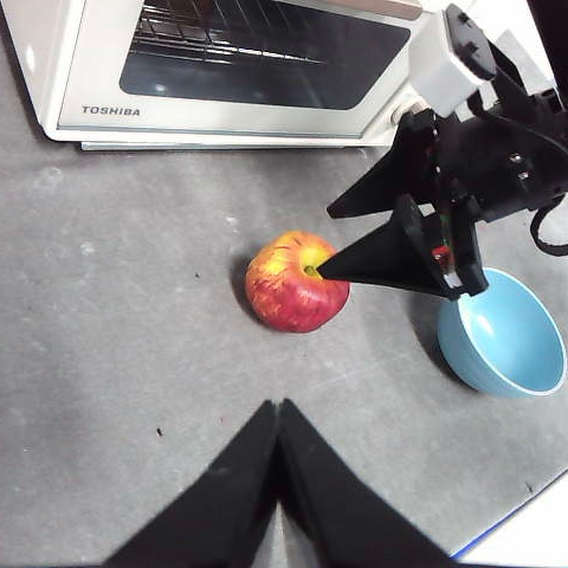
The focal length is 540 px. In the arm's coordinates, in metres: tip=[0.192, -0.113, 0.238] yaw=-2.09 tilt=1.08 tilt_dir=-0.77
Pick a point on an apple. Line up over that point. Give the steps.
Apple: pixel (298, 282)
Spot straight below the gripper: below the image
Error right in the image ≈ 0.087 m
Error up in the image ≈ 0.181 m
Image right, in the arm's axes = (cos(yaw), sin(yaw)) = (cos(-2.09), sin(-2.09)) = (-0.496, -0.868)
Image up, in the arm's axes = (-sin(yaw), cos(yaw)) = (0.868, -0.496)
Move = error right × image right + error up × image up = 0.087 × (-0.496, -0.868) + 0.181 × (0.868, -0.496) = (0.114, -0.165) m
Target = tip + move = (0.192, -0.113) + (0.114, -0.165) = (0.306, -0.278) m
Distance to move = √(0.114² + (-0.165)²) = 0.201 m
Lined up to begin with (within 0.02 m)? 0.201 ≥ 0.02, so no
